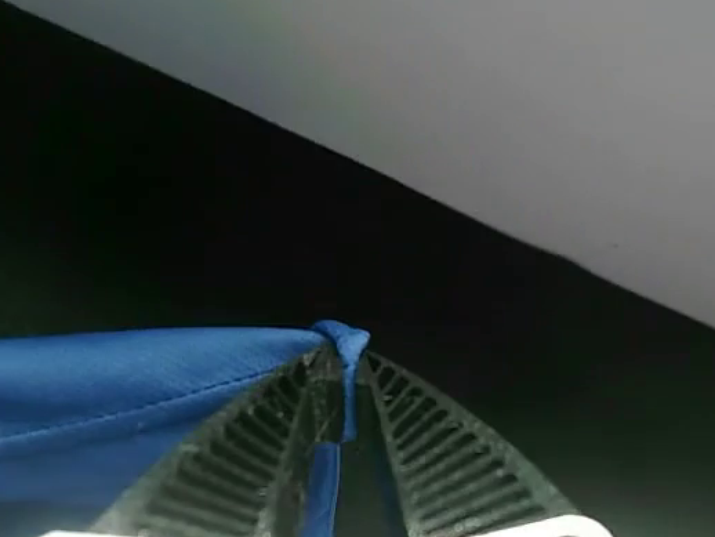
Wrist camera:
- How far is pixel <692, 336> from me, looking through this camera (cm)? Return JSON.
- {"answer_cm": 33.0}
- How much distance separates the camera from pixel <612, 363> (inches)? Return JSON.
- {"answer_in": 12.1}
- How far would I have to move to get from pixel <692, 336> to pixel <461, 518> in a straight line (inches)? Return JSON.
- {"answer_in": 11.5}
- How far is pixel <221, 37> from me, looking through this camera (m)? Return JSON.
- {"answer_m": 0.305}
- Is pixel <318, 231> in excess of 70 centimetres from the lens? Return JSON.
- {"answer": false}
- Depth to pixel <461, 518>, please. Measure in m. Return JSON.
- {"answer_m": 0.088}
